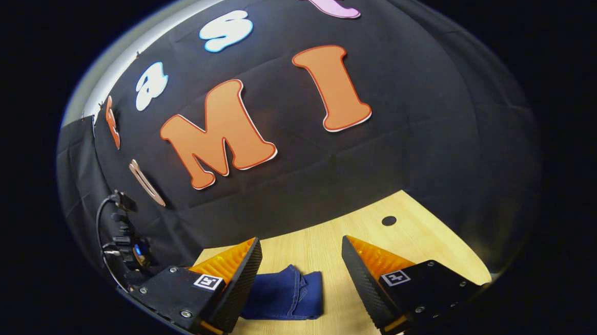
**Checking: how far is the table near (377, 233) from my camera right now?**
I'd say 0.467 m.

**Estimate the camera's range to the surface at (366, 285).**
I'd say 0.070 m.

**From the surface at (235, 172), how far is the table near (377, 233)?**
Around 0.528 m.

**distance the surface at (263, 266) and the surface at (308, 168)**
Around 0.464 m, point to point.

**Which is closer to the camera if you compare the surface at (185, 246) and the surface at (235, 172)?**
The surface at (235, 172), I think.

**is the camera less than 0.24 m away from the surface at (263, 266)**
No.

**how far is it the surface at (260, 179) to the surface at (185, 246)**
Approximately 0.741 m.

